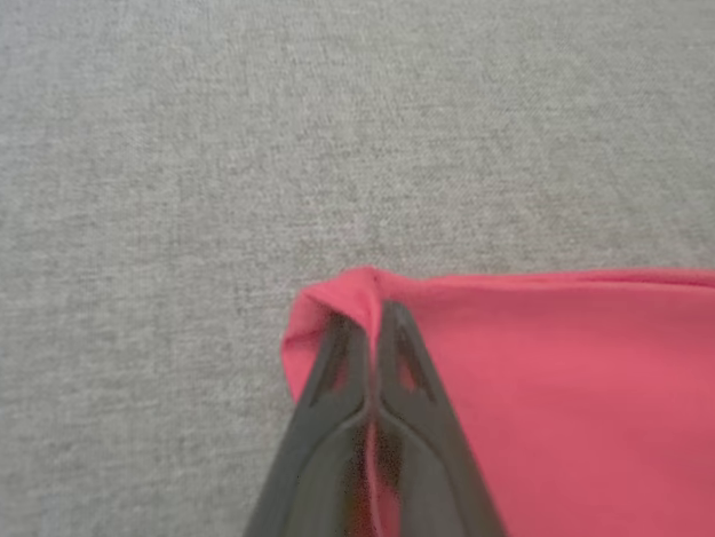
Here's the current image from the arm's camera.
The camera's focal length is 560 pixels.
What's the depth to the spot at <622, 494> in mm? Use a full sentence.
=> The estimated depth of the spot at <622, 494> from the camera is 94 millimeters.
Quick one: the spot at <689, 401> nearer the lens than the spot at <521, 34>?
=> Yes.
camera distance: the spot at <215, 65> less than the spot at <104, 194>?
=> No.
Distance from the spot at <104, 194> to the spot at <622, 494> in mm? Use a full sentence.
=> In the real scene, the spot at <622, 494> and the spot at <104, 194> are separated by 114 millimeters, point to point.
The spot at <16, 22> — depth in mm? Use a full sentence.
=> The range from the camera to the spot at <16, 22> is 143 millimeters.
